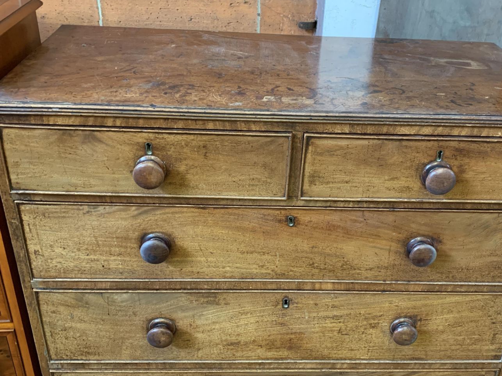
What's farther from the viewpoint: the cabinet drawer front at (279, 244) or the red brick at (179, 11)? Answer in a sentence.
The red brick is the farther one.
